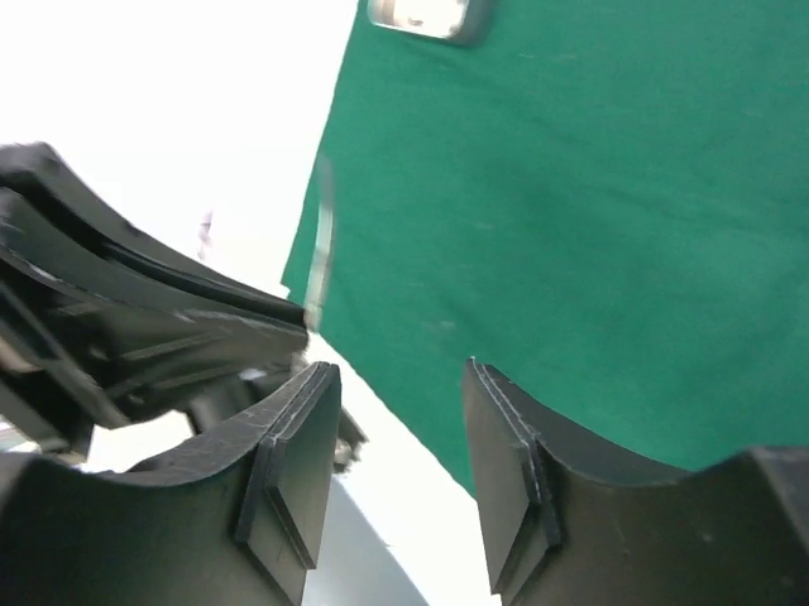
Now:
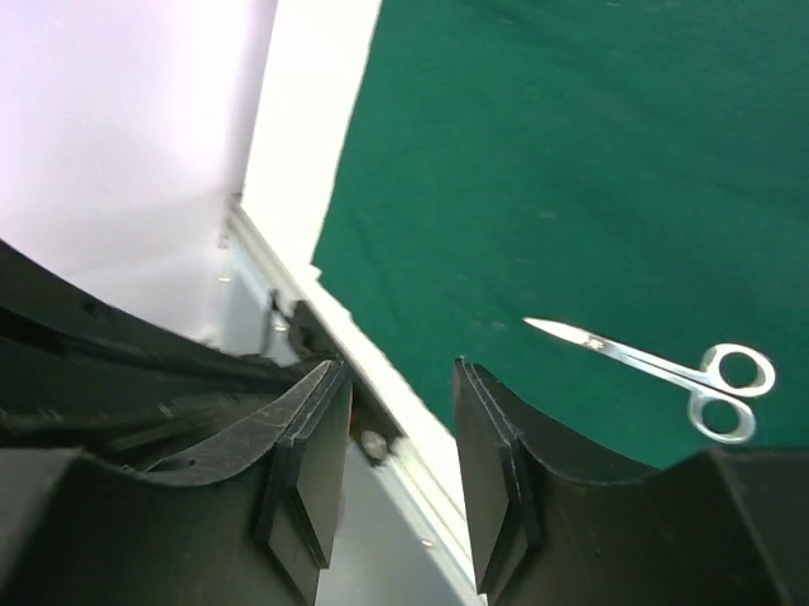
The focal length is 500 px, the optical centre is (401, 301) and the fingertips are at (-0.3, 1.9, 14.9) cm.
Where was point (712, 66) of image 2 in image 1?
[603, 102]
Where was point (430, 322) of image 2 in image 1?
[388, 327]
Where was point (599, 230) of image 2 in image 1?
[528, 236]
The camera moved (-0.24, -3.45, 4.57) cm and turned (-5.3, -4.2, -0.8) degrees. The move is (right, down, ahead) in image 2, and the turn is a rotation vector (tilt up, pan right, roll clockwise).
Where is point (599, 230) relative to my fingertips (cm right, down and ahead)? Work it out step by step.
Same point in image 1: (528, 236)
Lens distortion: small
With the camera's turn undone = (528, 236) rotated by (5.3, 4.2, 0.8) degrees = (572, 188)
Disparity in y = 188 - 230 = -42 px
Pixels from centre = 188 - 301 = -113 px
Depth = (focal length * move down - pixels from centre * move ahead) / disparity = (500 * (-3.45) - (-113) * 4.57) / (-42) = (-1725 - (-516.41)) / (-42) = -1208.59 / (-42) = 28.8 cm
Right of the camera = (x - centre x) * depth / focal length = (599 - 401) * 28.8 / 500 = 11.4 cm
Down from the camera = (y - centre y) * depth / focal length = (230 - 301) * 28.8 / 500 = -4.1 cm
From the fingertips = (right, down, depth) - fingertips = (11.4, -4.1, 28.8) - (-0.3, 1.9, 14.9) = (11.7, -6.0, 13.9) cm
Between the fingers? no
